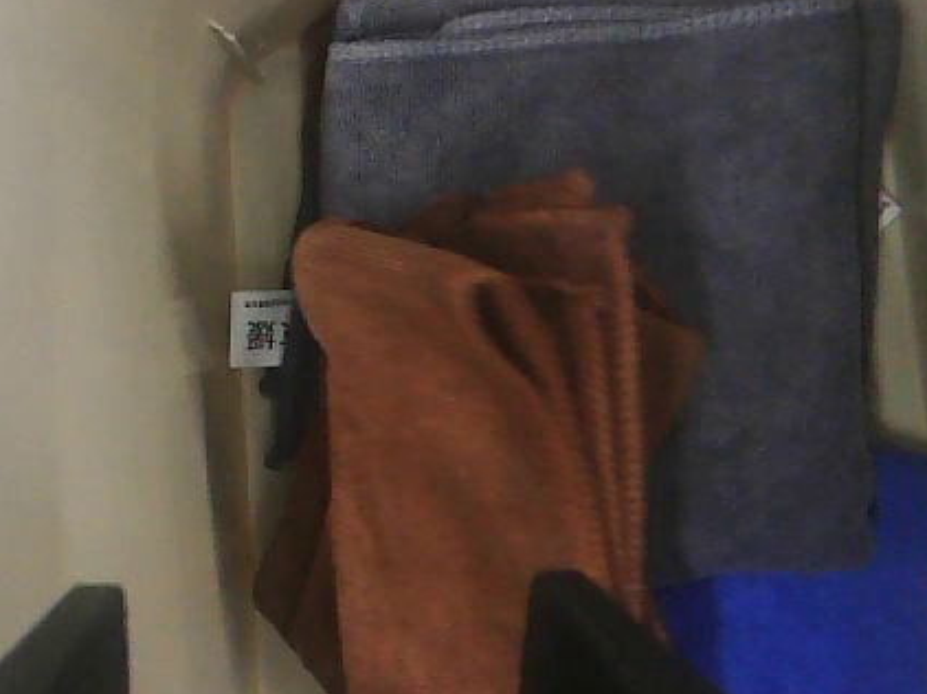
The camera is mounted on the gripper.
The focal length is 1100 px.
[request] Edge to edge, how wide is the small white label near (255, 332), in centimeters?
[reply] 2.0 centimeters.
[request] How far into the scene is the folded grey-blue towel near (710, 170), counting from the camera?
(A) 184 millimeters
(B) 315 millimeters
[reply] B
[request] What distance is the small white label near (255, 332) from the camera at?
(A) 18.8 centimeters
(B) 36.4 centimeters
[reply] B
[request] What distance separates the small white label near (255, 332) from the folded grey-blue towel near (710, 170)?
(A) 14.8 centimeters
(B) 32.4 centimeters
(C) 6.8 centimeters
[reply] A
